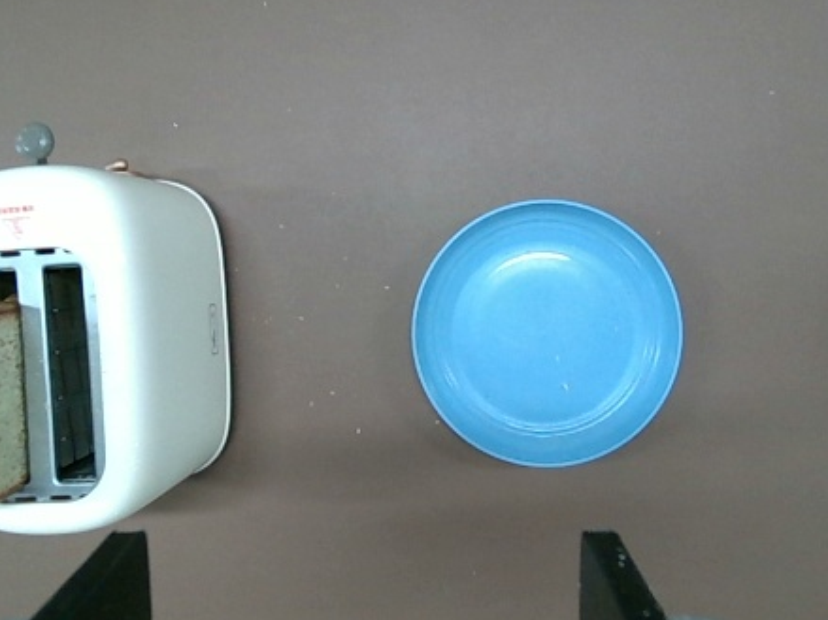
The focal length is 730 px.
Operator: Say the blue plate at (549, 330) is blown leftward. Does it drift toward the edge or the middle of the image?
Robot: The middle
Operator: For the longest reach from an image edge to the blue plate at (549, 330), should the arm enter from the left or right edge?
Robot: Left
